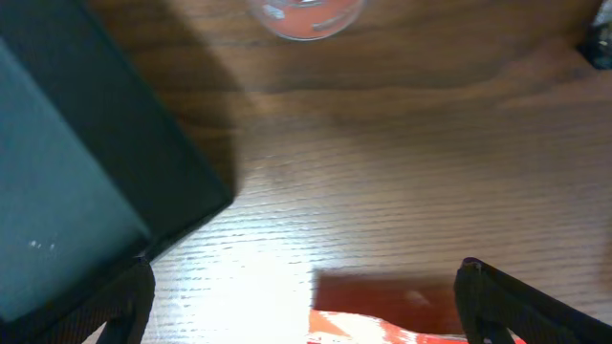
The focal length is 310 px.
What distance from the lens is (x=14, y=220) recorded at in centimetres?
18.0

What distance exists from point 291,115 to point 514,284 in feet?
0.42

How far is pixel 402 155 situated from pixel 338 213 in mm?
48

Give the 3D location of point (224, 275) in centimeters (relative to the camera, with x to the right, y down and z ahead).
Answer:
(-4.6, 6.1, 18.1)

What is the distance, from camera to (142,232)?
0.10m

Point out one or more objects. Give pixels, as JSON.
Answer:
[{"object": "box", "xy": [77, 182]}, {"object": "red snack bag", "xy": [366, 331]}]

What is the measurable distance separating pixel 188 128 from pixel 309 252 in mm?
98

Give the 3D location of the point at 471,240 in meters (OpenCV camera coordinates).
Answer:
(0.094, 0.039, 0.172)

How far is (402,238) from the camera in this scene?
174 millimetres

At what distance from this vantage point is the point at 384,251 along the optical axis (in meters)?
0.17

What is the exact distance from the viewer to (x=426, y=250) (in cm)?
17.4

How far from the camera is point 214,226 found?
179 millimetres

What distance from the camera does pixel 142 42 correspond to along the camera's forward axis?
0.17 metres

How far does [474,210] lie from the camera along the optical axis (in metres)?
0.17

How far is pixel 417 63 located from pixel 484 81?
0.04 metres
